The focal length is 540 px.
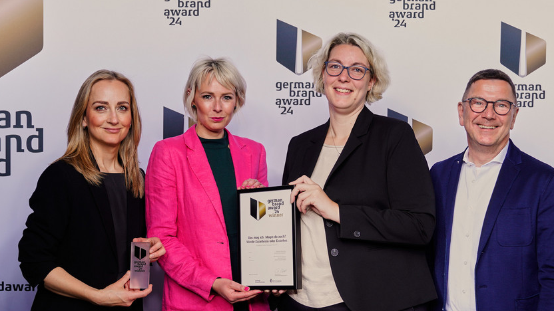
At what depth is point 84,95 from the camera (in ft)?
7.41

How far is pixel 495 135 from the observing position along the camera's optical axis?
2.00 metres

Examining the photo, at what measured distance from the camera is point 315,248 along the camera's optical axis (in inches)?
77.6

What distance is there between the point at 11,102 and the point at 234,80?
1.60 m

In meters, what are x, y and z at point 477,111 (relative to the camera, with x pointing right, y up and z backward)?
(0.75, 0.16, -2.02)

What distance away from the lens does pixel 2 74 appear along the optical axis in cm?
315

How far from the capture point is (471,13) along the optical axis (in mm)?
3113

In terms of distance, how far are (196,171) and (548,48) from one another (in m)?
2.19

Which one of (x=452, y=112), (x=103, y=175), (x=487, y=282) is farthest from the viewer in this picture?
(x=452, y=112)

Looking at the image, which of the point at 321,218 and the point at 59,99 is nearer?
the point at 321,218

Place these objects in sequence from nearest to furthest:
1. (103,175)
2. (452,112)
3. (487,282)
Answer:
(487,282) < (103,175) < (452,112)

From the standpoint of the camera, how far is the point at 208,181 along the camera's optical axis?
2.19 m

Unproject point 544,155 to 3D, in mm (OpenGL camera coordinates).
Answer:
(1523, -3, -3053)

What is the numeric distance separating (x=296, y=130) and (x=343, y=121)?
103cm

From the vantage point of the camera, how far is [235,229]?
86.4 inches

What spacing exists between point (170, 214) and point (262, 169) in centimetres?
45

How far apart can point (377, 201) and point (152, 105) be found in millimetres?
1647

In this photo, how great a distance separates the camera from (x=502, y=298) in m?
1.86

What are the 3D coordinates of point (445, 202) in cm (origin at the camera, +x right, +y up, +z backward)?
(65, -18, -208)

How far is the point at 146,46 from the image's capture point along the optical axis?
3.14m

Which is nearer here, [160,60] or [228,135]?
[228,135]

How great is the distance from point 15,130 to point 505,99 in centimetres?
260
